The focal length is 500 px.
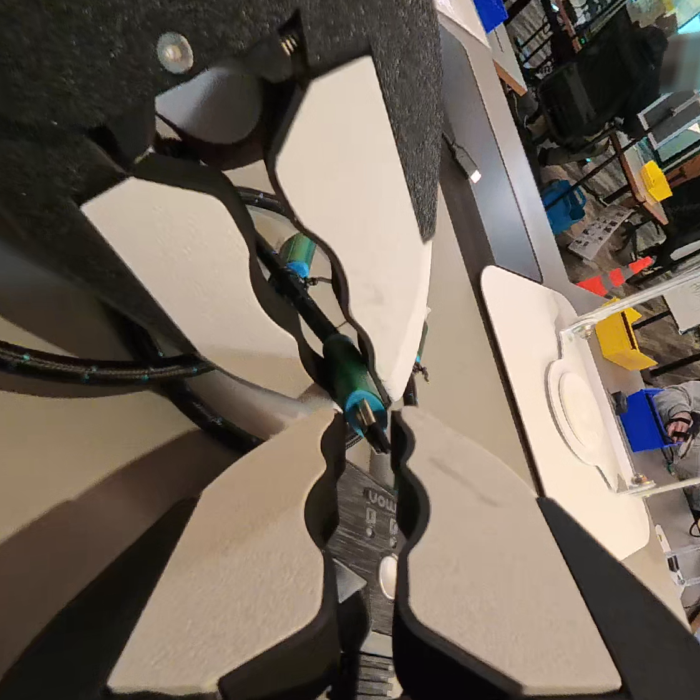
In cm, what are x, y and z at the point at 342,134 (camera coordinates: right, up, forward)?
(-0.1, 4.2, 11.4)

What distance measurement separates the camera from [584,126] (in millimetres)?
3746

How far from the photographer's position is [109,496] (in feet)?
0.467

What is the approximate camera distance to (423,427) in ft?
0.376

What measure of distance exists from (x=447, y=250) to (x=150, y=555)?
30.4 centimetres

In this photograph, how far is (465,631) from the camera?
63 mm

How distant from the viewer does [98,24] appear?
9.6 cm

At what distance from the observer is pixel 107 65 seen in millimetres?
99

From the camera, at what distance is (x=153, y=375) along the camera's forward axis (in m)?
0.154

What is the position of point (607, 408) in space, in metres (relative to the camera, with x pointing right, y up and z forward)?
(0.227, -0.055, 0.426)

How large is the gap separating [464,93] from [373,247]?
0.429 m

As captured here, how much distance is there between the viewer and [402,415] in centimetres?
11.9

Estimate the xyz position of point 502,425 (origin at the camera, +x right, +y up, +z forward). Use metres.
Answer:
(0.097, -0.050, 0.306)

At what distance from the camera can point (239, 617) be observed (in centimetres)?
6.7
